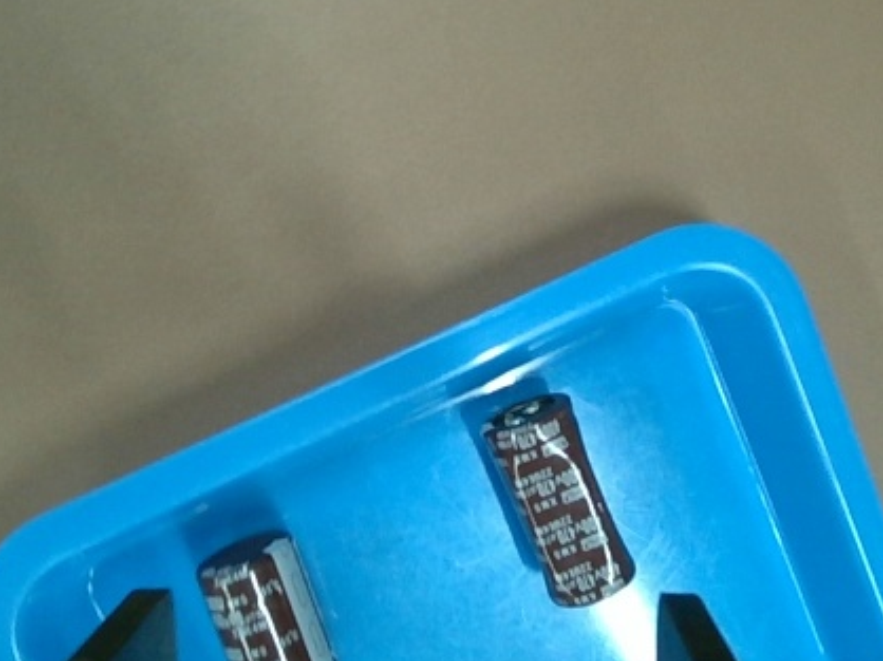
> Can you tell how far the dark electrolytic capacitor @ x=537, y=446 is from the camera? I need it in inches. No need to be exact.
10 inches.
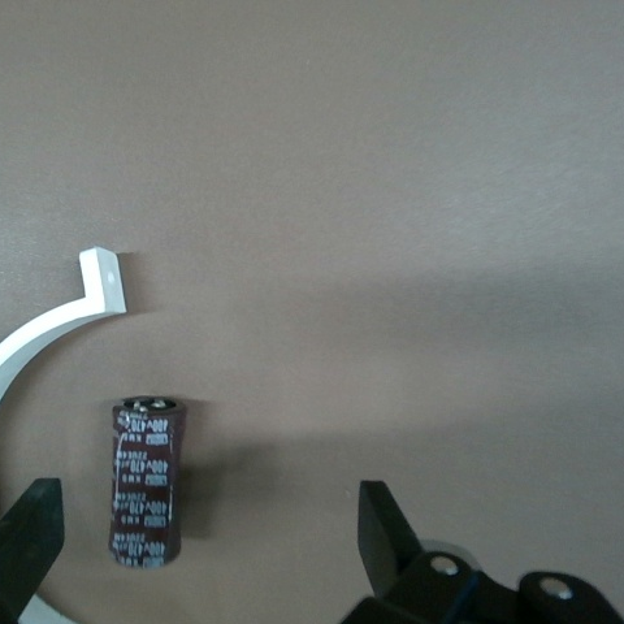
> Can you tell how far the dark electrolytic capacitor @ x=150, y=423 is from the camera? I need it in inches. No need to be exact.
7 inches.
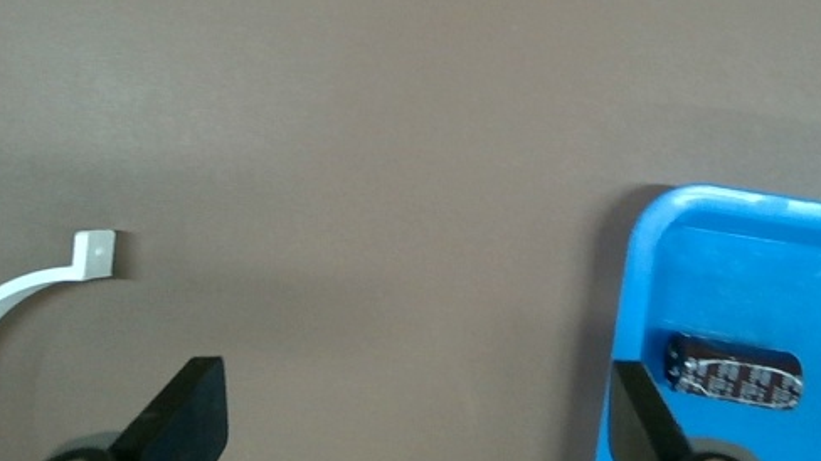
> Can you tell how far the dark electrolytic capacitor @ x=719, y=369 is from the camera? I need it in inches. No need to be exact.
13 inches.
